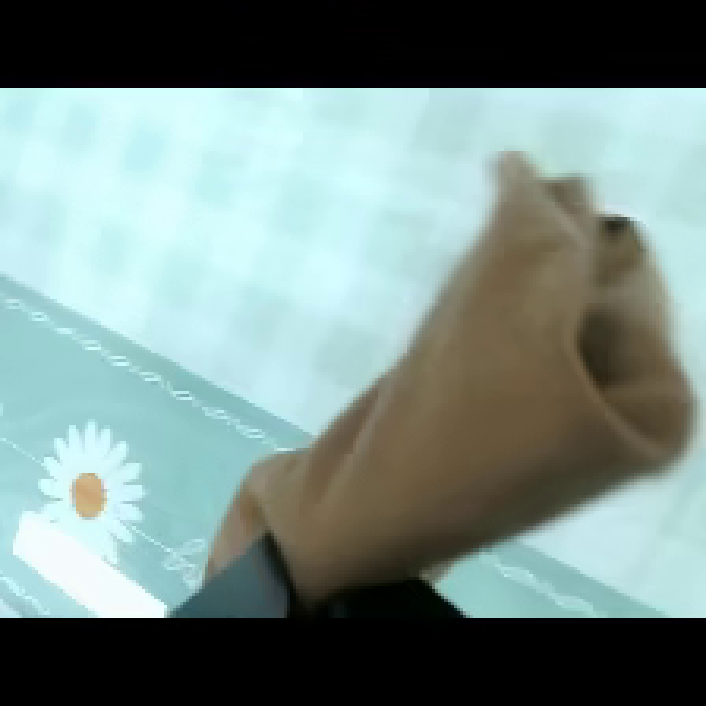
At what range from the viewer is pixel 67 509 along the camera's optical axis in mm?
636

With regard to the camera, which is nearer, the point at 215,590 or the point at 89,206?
the point at 215,590

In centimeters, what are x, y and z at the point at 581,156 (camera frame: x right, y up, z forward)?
(15.5, 13.3, 40.8)

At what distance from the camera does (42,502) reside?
65.3 centimetres

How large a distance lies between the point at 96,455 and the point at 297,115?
0.324 metres

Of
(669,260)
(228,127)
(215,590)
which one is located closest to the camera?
(215,590)

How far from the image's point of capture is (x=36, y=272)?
0.660 metres

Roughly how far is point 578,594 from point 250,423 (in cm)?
24.9

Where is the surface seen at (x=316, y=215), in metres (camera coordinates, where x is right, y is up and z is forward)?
(0.007, 0.123, 0.505)

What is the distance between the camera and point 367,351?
483mm

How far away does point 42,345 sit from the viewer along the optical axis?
0.656 metres

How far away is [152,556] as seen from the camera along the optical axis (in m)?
0.585

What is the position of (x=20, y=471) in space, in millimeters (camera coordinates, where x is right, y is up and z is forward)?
(-264, -73, 667)

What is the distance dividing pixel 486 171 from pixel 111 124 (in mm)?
333

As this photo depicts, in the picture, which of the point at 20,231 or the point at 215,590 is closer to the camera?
the point at 215,590

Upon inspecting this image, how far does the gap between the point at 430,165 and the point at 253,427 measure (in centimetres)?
22.0

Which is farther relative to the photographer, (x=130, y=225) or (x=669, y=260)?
(x=130, y=225)

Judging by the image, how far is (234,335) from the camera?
1.782ft

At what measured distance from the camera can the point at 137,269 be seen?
0.599m

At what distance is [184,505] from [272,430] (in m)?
0.105

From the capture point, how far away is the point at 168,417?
579 mm

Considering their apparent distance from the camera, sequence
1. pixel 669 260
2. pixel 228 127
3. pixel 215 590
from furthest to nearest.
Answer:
pixel 228 127
pixel 669 260
pixel 215 590

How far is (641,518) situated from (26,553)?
1.703 ft
